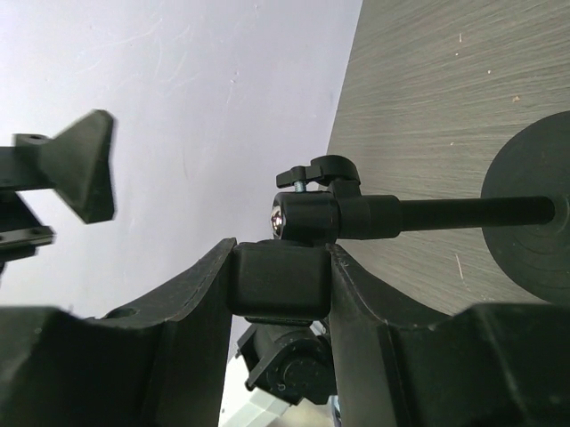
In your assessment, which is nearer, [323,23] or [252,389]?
[252,389]

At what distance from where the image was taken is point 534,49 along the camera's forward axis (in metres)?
0.291

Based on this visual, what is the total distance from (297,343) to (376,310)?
260 mm

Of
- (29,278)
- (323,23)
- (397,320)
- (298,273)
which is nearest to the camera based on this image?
(397,320)

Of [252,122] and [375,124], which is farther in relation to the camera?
[252,122]

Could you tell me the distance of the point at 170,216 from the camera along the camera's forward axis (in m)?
0.598

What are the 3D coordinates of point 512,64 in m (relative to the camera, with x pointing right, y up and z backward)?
(0.201, 0.133, -0.307)

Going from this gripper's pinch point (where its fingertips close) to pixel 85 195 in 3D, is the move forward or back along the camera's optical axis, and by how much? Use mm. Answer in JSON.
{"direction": "forward", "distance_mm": 65}

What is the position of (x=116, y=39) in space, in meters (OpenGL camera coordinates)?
(-0.259, 0.265, -0.526)

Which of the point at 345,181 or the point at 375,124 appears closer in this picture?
the point at 345,181

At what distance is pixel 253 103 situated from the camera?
2.020ft

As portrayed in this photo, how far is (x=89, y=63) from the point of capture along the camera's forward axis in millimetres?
520

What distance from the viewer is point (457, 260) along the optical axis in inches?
12.69

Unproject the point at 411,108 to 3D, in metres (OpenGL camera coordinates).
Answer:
(0.151, 0.126, -0.421)

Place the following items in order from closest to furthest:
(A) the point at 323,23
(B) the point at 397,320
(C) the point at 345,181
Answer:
(B) the point at 397,320 → (C) the point at 345,181 → (A) the point at 323,23

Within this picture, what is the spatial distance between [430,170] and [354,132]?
0.603 feet

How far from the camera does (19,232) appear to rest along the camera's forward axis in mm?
205

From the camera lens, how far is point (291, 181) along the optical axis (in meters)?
0.170

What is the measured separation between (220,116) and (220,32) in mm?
137

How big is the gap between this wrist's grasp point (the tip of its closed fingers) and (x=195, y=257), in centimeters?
50.6

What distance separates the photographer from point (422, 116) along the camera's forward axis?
1.314 ft

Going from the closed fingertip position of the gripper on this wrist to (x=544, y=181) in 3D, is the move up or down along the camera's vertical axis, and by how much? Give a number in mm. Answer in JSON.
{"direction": "up", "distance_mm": 36}

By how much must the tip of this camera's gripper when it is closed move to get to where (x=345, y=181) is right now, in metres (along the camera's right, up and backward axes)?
(0.031, 0.034, -0.020)

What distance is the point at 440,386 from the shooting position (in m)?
0.048

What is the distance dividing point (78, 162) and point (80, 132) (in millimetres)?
19

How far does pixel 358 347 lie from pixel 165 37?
594 millimetres

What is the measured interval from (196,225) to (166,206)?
0.060 metres
